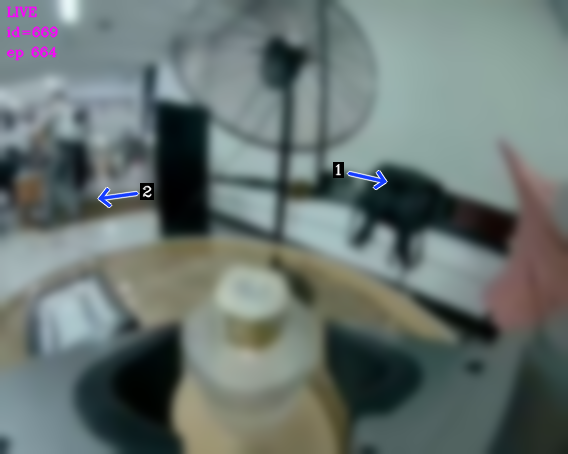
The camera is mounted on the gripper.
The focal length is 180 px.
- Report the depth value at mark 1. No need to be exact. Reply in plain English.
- By my estimate, mark 1 is 92 centimetres from the camera.
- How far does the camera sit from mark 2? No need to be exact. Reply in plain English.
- From the viewpoint of this photo, mark 2 is 194 centimetres away.
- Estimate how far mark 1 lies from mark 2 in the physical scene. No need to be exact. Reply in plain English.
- Mark 1 lies at a distance from mark 2 of about 362 centimetres.
